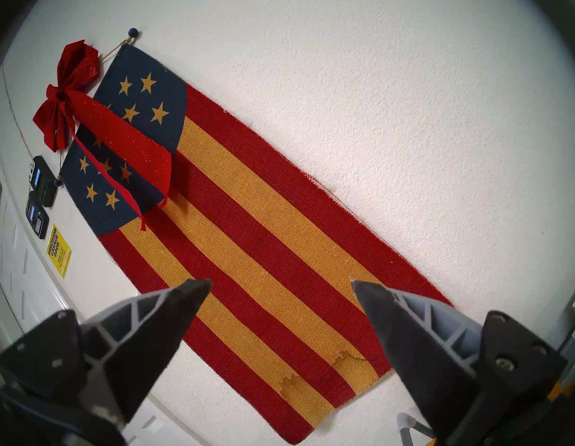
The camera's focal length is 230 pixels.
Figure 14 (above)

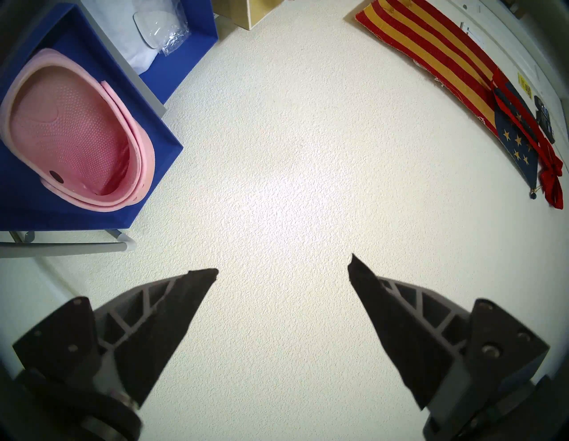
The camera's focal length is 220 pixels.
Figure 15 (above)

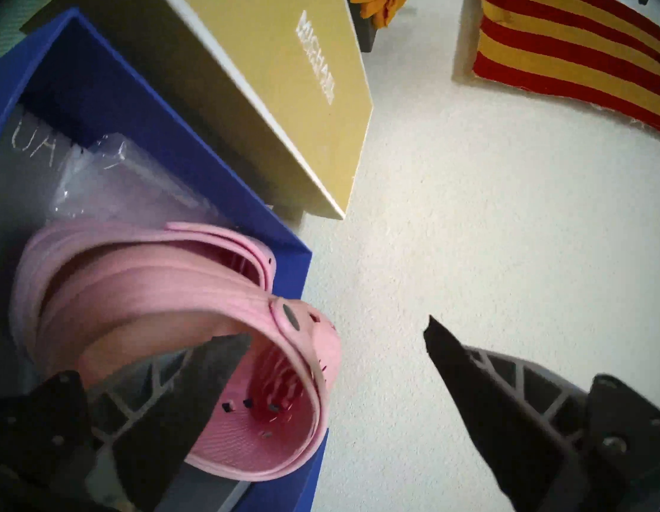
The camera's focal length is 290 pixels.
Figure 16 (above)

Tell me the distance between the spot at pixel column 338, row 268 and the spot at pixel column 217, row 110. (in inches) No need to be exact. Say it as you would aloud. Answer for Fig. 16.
ten inches
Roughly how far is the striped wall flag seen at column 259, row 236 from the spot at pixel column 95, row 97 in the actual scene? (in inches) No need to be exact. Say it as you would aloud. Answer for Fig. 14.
seventeen inches
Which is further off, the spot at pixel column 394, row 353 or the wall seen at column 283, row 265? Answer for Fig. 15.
the wall seen at column 283, row 265
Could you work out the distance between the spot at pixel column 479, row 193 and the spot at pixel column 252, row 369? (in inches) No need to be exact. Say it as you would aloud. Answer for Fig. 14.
sixteen inches
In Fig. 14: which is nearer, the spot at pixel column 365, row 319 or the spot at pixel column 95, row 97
the spot at pixel column 365, row 319
